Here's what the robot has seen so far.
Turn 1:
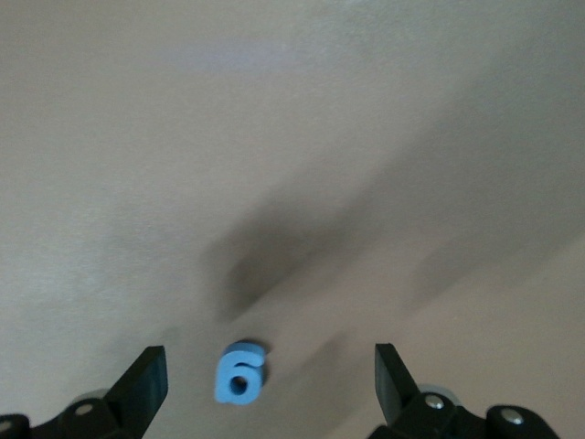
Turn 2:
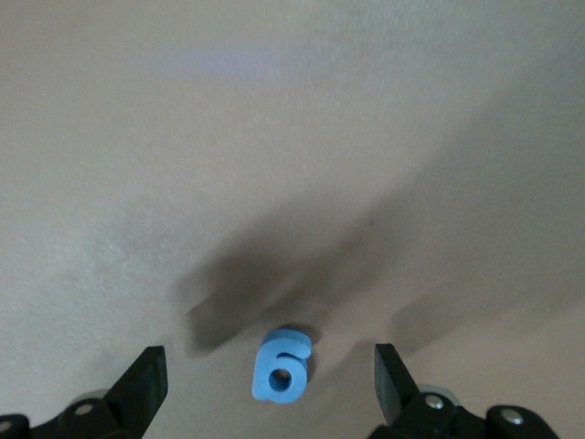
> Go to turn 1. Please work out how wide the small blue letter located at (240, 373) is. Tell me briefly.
Around 2.4 cm, I'd say.
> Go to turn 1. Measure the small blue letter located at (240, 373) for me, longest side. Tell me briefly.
3.4 cm or so.
